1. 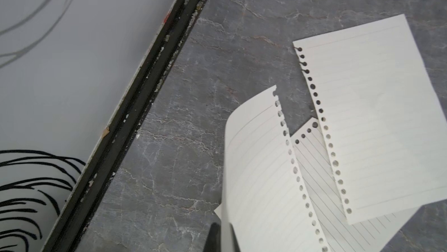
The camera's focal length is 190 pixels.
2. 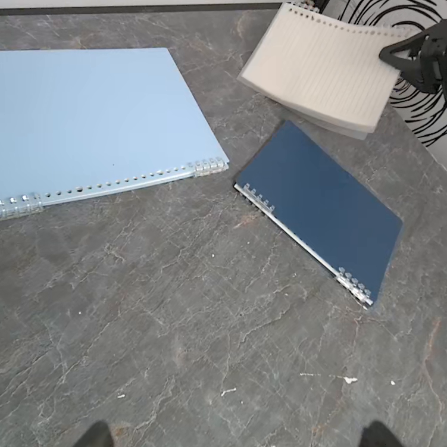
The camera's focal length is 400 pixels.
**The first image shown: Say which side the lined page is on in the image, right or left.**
Right.

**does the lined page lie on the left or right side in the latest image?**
Right.

